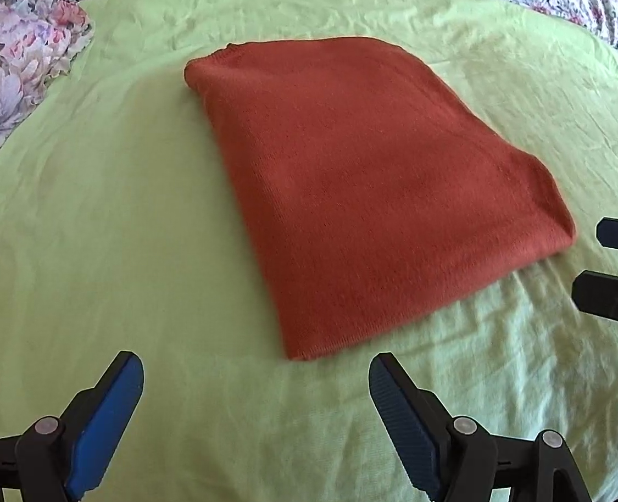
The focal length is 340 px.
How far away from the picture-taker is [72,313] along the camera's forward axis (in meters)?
0.19

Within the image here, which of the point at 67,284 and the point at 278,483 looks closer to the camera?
the point at 278,483

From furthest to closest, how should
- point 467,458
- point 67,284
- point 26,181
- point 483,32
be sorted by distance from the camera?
1. point 483,32
2. point 26,181
3. point 67,284
4. point 467,458

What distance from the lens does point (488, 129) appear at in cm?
24.3

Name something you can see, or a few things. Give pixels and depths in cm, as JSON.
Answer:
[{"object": "light green sheet", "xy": [97, 247], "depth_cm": 21.8}, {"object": "rust-red knitted garment", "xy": [368, 186], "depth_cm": 20.1}]

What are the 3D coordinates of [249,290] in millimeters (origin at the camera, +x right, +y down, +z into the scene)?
(-36, 24, 203)

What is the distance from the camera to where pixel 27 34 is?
0.30 m

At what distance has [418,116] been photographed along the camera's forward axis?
24.3 cm

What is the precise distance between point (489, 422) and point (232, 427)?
14.7 cm

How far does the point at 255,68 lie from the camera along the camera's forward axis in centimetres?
28.4

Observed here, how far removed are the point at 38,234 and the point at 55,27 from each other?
0.40m

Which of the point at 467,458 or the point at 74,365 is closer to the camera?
the point at 467,458

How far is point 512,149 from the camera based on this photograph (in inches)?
9.01

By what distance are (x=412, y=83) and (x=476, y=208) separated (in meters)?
0.14

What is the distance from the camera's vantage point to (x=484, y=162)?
22.0 cm

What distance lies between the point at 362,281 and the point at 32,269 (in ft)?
0.82

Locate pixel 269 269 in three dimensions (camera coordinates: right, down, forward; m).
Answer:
(-0.020, 0.010, 0.171)

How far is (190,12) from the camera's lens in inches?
15.14
